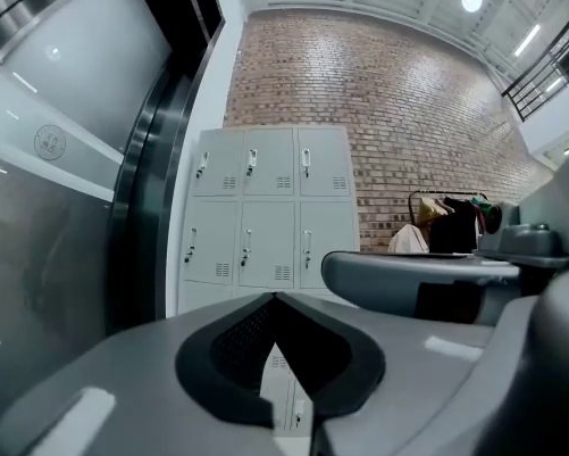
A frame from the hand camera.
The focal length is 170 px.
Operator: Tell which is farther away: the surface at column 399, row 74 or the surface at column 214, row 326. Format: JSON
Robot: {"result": "surface at column 399, row 74"}
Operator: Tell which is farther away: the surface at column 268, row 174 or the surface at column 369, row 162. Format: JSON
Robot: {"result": "surface at column 369, row 162"}
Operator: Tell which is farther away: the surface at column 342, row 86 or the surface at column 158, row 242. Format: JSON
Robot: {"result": "surface at column 342, row 86"}
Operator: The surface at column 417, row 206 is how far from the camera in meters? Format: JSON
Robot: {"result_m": 1.21}
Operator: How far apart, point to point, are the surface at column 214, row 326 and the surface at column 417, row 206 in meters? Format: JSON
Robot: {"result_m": 1.60}
